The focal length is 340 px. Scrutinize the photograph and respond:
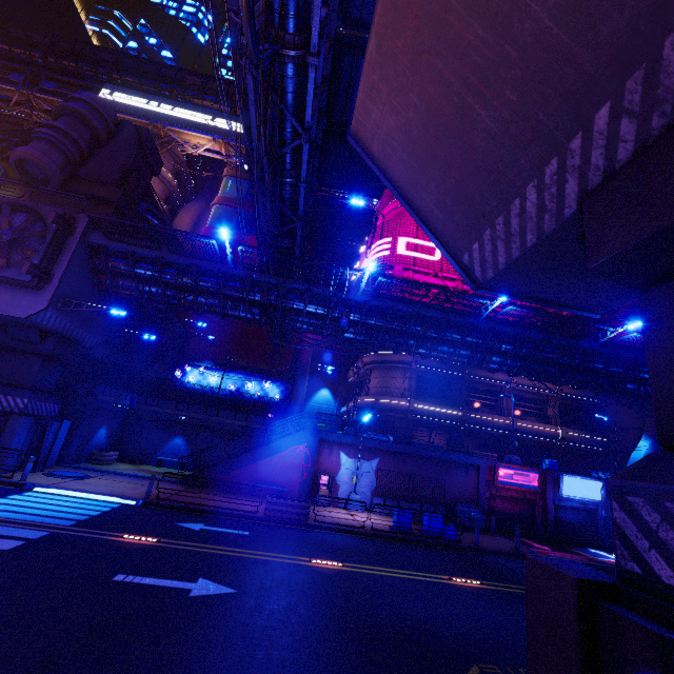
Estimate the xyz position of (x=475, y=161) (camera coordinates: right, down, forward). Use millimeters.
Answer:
(2435, -3083, 5926)

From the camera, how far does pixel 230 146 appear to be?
4469 centimetres

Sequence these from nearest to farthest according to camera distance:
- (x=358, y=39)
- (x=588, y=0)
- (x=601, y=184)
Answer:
(x=588, y=0) → (x=601, y=184) → (x=358, y=39)

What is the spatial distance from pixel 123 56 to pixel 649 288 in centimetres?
6136

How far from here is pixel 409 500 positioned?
77.1ft

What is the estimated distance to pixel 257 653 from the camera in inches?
242

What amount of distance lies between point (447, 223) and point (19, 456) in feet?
74.5

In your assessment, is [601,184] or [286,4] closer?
[601,184]

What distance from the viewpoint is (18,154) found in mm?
20438

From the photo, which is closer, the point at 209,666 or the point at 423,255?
the point at 209,666

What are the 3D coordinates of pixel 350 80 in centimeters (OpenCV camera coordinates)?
(59, -1141, 1500)

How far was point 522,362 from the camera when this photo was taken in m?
22.4

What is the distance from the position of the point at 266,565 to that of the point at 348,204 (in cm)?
2025

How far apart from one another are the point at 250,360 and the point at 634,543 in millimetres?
36876

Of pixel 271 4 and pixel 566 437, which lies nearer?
pixel 271 4

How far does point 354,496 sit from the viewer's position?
22.1m

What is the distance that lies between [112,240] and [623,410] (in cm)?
4308

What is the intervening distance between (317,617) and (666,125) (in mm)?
10598

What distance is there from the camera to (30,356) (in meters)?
18.4

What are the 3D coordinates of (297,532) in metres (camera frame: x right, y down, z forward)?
(-1.77, 8.78, 15.14)

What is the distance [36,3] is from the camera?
63.2 metres

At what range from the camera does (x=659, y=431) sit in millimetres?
3629

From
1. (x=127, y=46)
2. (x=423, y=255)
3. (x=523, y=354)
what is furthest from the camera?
(x=127, y=46)
